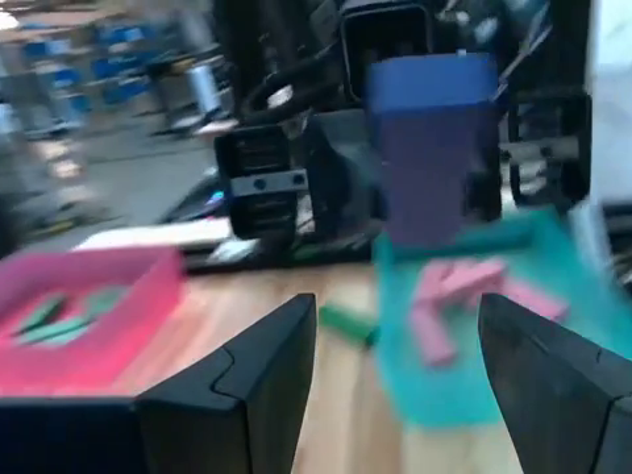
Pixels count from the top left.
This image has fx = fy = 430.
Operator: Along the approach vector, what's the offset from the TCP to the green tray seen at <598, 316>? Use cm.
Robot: 25.0 cm.
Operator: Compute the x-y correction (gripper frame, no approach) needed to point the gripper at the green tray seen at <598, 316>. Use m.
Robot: Right: 0.206 m; down: 0.144 m.
